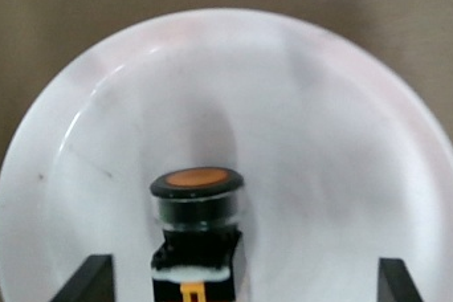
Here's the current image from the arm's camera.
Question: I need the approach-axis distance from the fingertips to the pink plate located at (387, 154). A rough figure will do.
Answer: ~3 centimetres

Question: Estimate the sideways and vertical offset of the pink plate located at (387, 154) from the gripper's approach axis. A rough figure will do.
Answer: right by 5 centimetres, up by 3 centimetres

